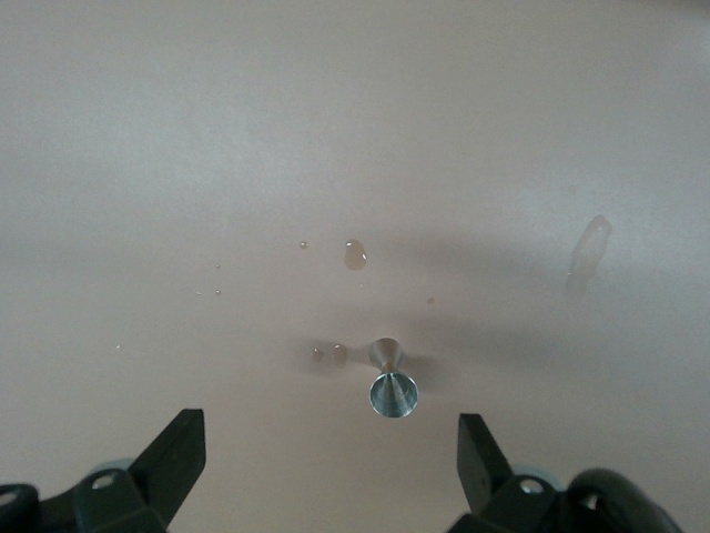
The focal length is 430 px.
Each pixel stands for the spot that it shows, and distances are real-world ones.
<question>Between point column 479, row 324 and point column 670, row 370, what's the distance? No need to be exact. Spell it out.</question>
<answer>twenty-six centimetres</answer>
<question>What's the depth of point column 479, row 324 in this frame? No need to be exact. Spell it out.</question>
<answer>fifty-three centimetres</answer>
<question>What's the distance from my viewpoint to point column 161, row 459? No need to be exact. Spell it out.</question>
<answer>thirteen centimetres</answer>
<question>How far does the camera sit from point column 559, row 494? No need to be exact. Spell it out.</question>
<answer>eleven centimetres</answer>
